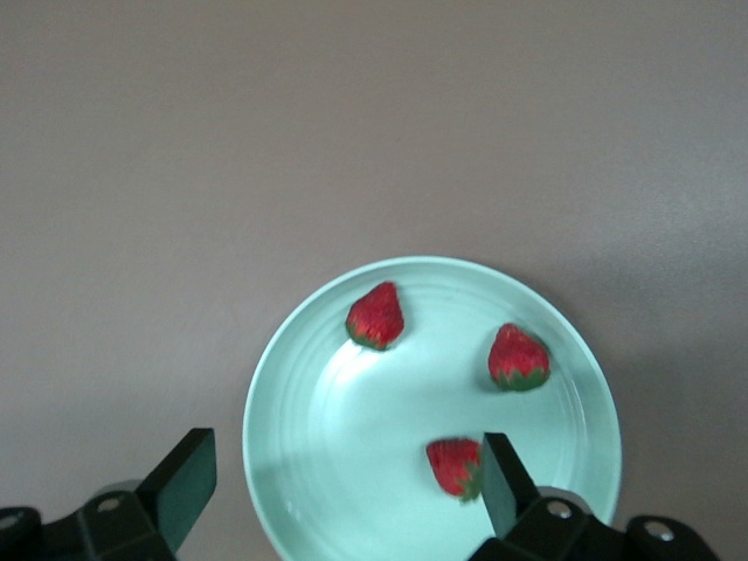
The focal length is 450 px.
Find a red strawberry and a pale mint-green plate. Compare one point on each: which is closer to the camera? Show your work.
Red strawberry: at (375, 324), depth ~ 24.3 cm
Pale mint-green plate: at (341, 415), depth ~ 26.8 cm
Depths: 24.3 < 26.8
Closer: red strawberry
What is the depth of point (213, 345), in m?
0.287
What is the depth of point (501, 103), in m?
0.270
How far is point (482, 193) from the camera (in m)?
0.268
